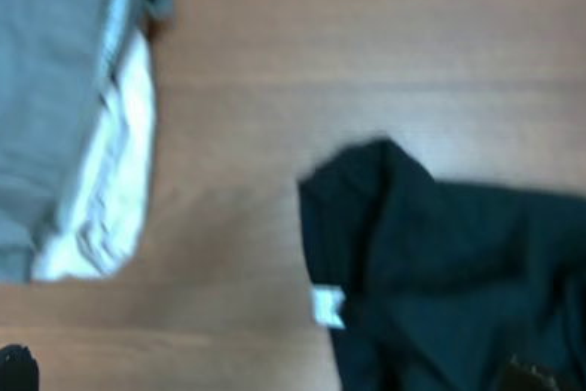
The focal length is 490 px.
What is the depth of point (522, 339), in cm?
35.3
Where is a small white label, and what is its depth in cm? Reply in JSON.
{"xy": [329, 293], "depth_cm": 39.6}
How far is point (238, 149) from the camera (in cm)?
41.6
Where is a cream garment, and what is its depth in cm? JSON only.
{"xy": [87, 251], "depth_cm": 38.4}
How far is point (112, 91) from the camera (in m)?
0.374
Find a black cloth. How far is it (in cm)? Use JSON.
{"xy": [576, 284], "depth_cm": 36.0}
